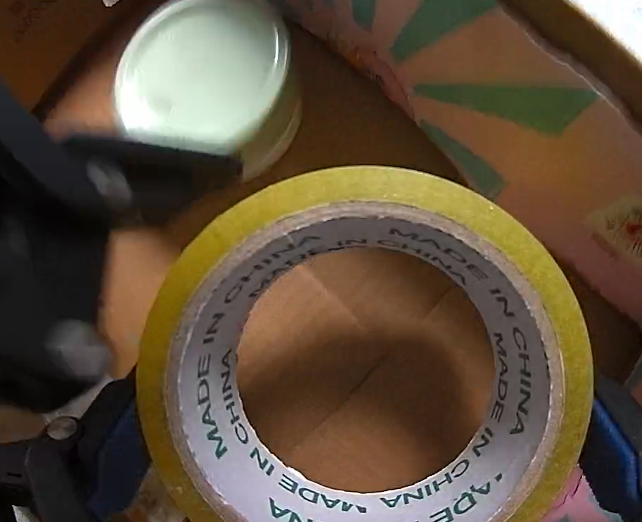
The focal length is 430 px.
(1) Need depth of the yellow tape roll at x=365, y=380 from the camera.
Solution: ~16.2 cm
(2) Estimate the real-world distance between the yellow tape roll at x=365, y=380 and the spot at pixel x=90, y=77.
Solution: ~19.8 cm
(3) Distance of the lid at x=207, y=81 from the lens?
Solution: ~14.1 cm
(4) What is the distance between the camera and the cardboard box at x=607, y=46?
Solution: ~6.6 cm
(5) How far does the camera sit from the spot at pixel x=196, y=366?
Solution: ~9.3 cm
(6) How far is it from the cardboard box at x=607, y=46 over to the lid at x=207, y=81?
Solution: ~12.6 cm
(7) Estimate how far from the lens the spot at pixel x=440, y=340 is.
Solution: ~15.9 cm
